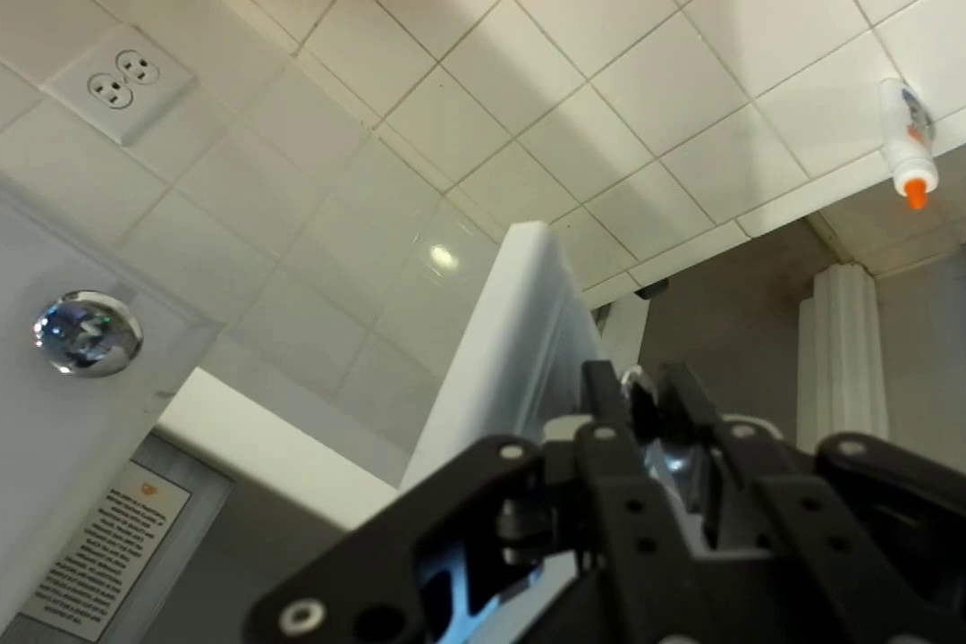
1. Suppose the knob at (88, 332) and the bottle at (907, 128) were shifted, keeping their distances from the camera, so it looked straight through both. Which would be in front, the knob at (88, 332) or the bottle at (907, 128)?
the knob
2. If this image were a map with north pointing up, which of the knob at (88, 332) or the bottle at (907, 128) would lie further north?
the bottle
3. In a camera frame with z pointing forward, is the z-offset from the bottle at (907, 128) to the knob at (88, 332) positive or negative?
negative
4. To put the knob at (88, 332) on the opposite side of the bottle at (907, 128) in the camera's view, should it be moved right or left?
right
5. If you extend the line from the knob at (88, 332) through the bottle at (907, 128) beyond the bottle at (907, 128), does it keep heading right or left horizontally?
right
